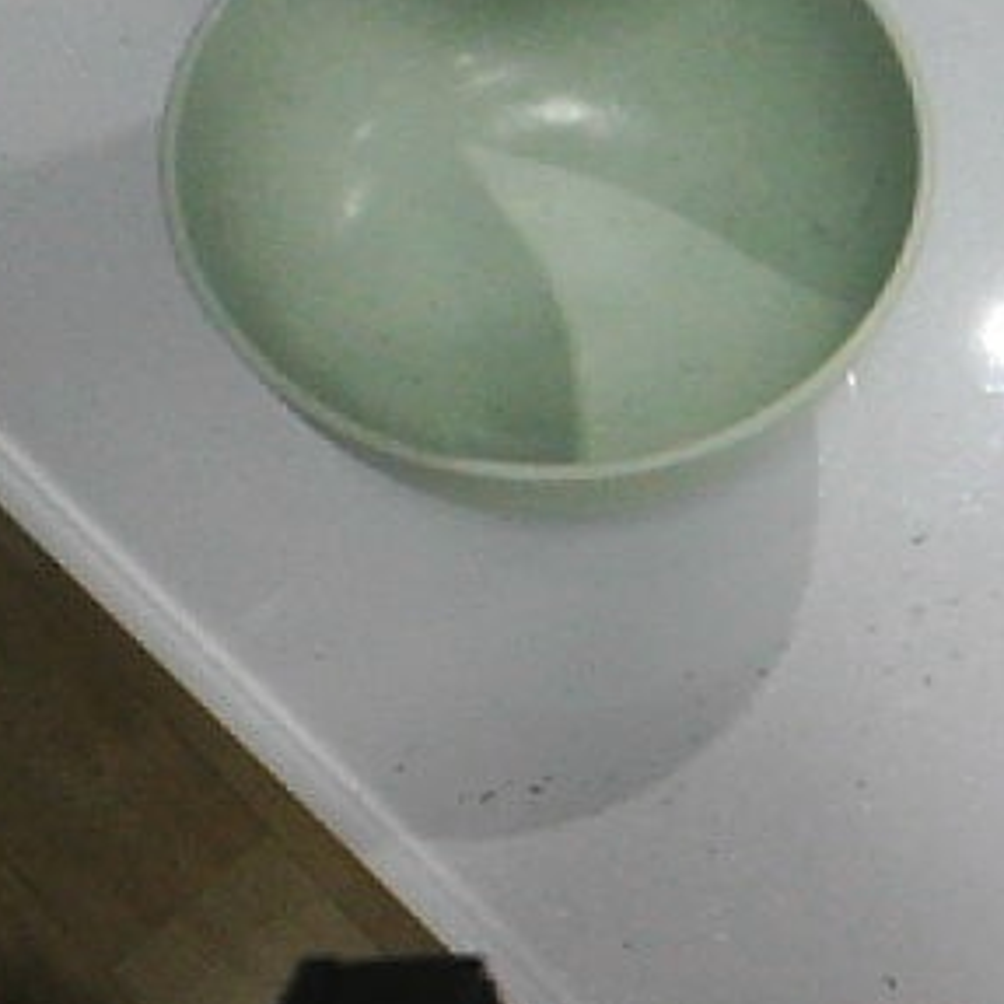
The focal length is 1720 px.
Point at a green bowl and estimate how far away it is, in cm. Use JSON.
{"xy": [543, 141], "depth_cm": 35.1}
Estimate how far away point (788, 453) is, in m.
0.35
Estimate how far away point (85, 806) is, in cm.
106.8
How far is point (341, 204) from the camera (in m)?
0.33
